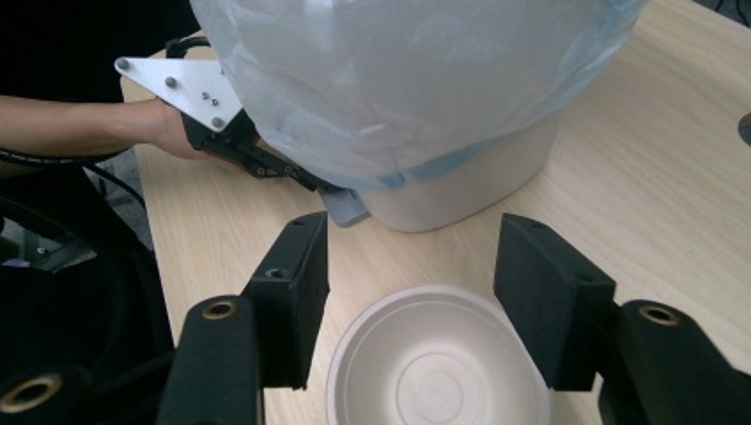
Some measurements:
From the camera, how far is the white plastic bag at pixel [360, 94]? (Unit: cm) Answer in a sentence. The camera sees the white plastic bag at pixel [360, 94] at a depth of 16.0 centimeters.
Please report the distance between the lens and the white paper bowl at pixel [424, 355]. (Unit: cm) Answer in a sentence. The estimated depth of the white paper bowl at pixel [424, 355] from the camera is 28.1 centimeters.
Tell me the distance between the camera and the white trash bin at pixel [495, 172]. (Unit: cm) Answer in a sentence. From where the picture was taken, the white trash bin at pixel [495, 172] is about 28.1 centimeters away.
